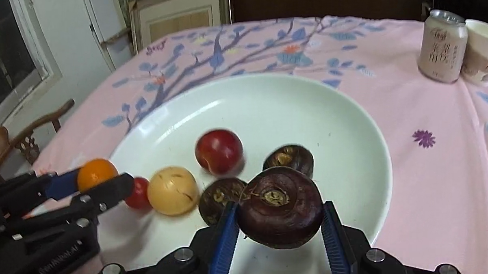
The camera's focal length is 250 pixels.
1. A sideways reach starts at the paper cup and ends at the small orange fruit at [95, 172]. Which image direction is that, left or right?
left
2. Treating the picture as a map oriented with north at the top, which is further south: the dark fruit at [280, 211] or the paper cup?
the dark fruit
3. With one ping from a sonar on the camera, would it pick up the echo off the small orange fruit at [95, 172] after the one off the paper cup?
no
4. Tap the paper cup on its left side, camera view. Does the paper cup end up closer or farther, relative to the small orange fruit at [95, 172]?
farther
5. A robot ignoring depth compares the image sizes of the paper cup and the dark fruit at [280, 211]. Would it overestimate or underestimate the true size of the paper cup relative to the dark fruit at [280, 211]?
underestimate
